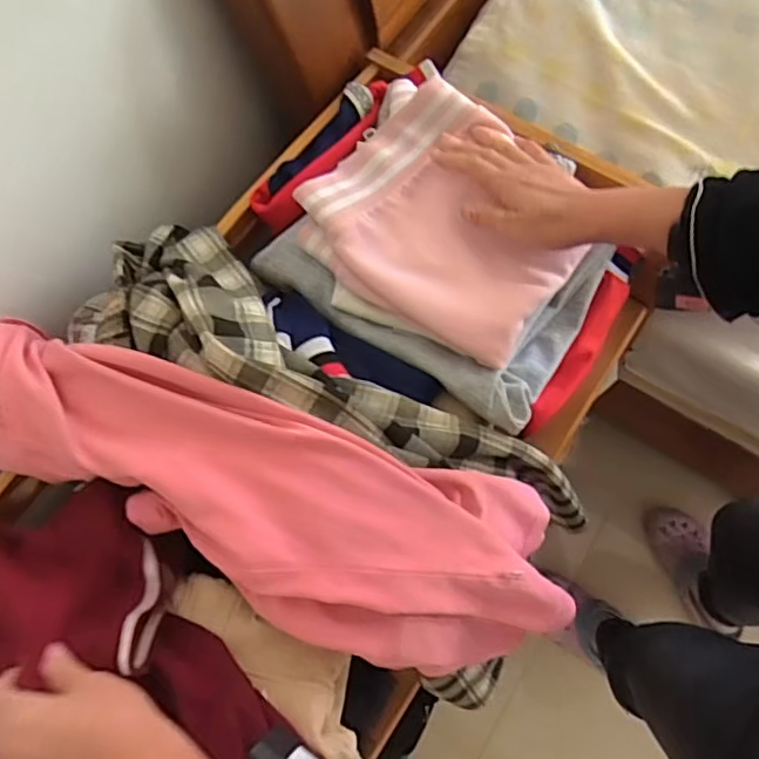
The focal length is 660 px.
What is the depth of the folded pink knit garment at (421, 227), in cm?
53.8
